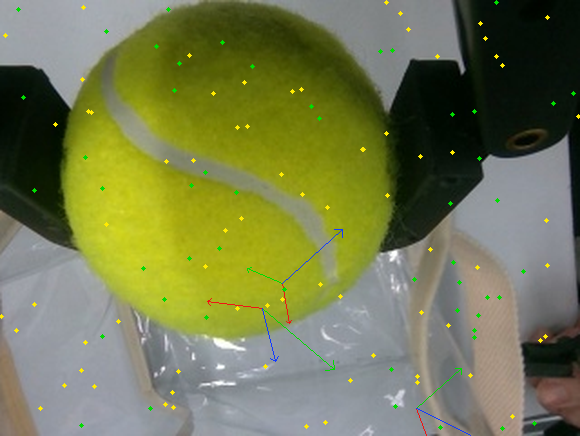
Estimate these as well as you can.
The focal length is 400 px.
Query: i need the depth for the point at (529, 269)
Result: Approx. 34.8 centimeters.
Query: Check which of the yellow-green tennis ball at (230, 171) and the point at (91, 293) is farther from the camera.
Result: The point at (91, 293).
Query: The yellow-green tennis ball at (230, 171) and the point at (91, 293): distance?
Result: Approx. 31.4 centimeters.
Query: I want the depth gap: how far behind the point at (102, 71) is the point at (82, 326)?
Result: Approx. 26.0 centimeters.
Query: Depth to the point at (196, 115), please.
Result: Approx. 6.3 centimeters.
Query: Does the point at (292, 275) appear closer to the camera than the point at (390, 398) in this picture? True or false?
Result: True.
